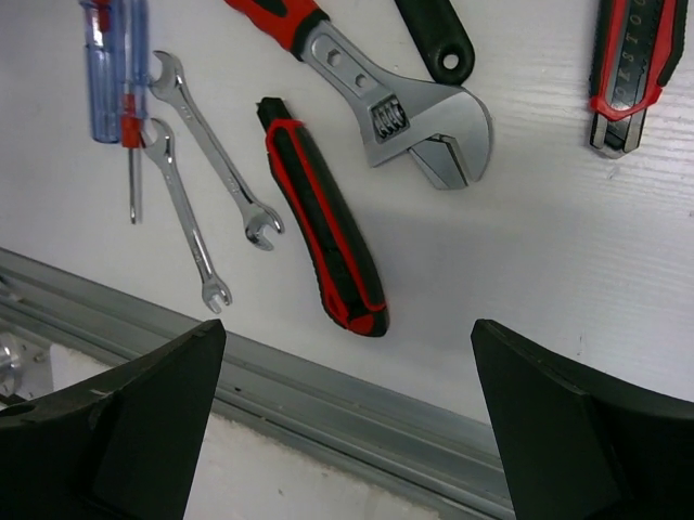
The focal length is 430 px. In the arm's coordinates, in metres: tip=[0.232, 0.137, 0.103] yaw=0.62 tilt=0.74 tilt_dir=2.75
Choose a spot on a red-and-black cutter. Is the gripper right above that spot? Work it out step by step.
Red-and-black cutter: pixel (640, 38)
Going straight down, the gripper lands at: (434, 260)
Gap right in the picture ≈ 0.088 m
Gap up in the picture ≈ 0.107 m
Picture right, in the arm's axes = (cos(yaw), sin(yaw)) = (cos(0.62), sin(0.62)) = (0.814, 0.581)
Picture up, in the arm's axes = (-sin(yaw), cos(yaw)) = (-0.581, 0.814)
Move = gap right × picture right + gap up × picture up = 0.088 × (0.814, 0.581) + 0.107 × (-0.581, 0.814) = (0.009, 0.138) m
Goal = tip + move = (0.232, 0.137) + (0.009, 0.138) = (0.241, 0.275) m
Length of the move = √(0.009² + 0.138²) = 0.138 m
Lined up (within 0.02 m)? 0.138 ≥ 0.02, so no
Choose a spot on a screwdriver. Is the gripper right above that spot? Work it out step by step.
Screwdriver: pixel (133, 69)
Going straight down, the gripper lands at: (434, 260)
Gap right in the picture ≈ -0.217 m
Gap up in the picture ≈ 0.123 m
Picture right, in the arm's axes = (cos(yaw), sin(yaw)) = (cos(0.62), sin(0.62)) = (0.814, 0.581)
Picture up, in the arm's axes = (-sin(yaw), cos(yaw)) = (-0.581, 0.814)
Move = gap right × picture right + gap up × picture up = -0.217 × (0.814, 0.581) + 0.123 × (-0.581, 0.814) = (-0.248, -0.026) m
Goal = tip + move = (0.232, 0.137) + (-0.248, -0.026) = (-0.016, 0.111) m
Length of the move = √((-0.248)² + (-0.026)²) = 0.249 m
Lined up (within 0.02 m)? 0.249 ≥ 0.02, so no
